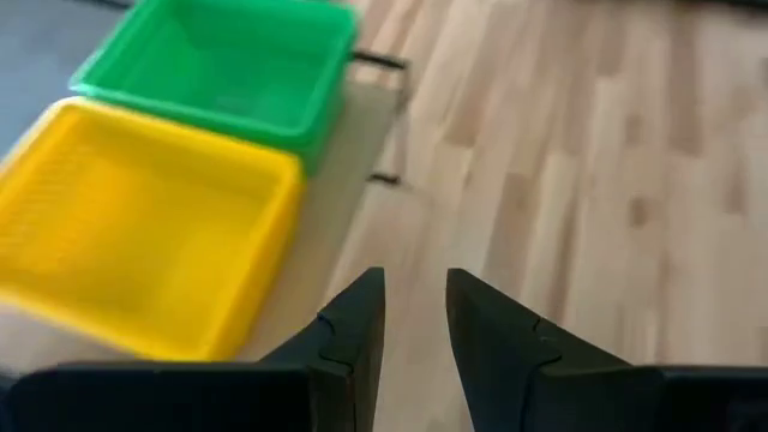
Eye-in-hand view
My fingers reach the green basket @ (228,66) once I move 6 inches to the left, 3 inches up and 10 inches forward.
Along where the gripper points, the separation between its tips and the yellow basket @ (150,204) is 7 inches.
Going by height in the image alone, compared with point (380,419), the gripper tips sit higher.
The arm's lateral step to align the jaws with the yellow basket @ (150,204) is 7 inches to the left.
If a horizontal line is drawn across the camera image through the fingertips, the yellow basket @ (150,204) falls above it.
